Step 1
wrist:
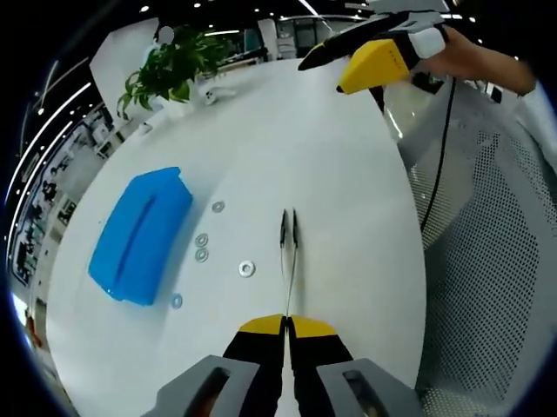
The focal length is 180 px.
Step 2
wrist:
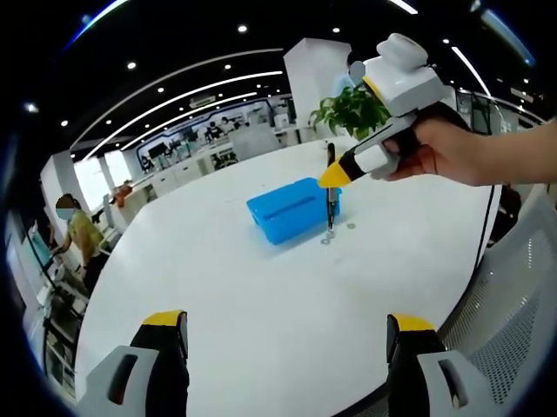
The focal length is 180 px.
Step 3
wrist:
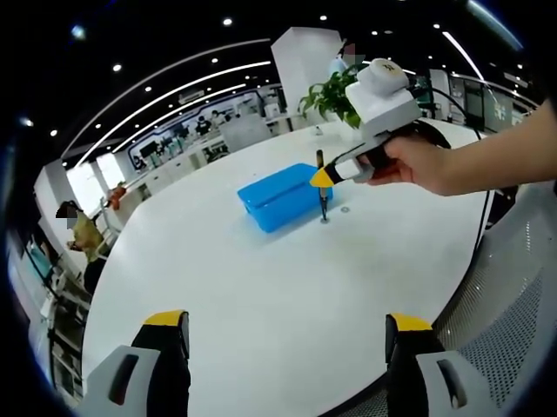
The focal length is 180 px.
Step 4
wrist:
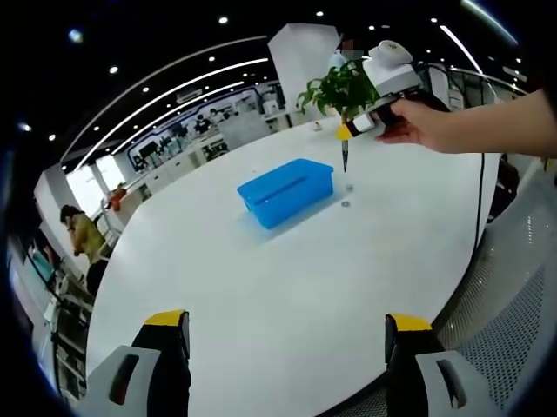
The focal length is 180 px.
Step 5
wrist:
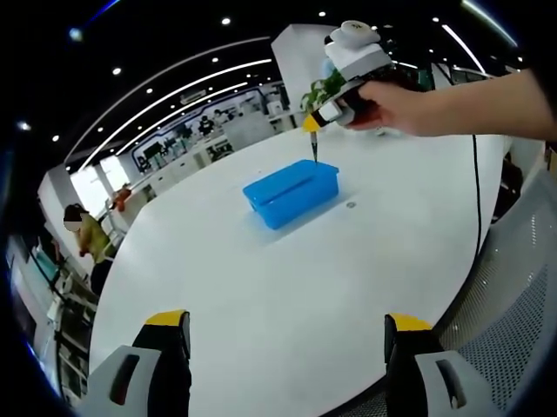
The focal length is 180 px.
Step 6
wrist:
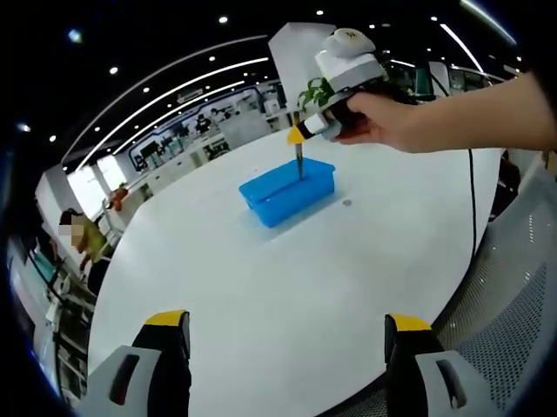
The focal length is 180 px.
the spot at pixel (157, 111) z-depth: 3.360 meters
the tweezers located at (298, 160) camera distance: 0.298 meters
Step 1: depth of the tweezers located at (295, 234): 0.175 meters
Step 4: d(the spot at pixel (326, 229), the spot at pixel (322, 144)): 0.467 meters
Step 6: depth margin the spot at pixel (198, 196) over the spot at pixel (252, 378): 0.427 meters
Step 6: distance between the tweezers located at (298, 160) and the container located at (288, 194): 0.061 meters
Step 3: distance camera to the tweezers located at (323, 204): 0.291 meters
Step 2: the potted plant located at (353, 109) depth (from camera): 0.544 meters
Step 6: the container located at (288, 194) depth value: 0.305 meters
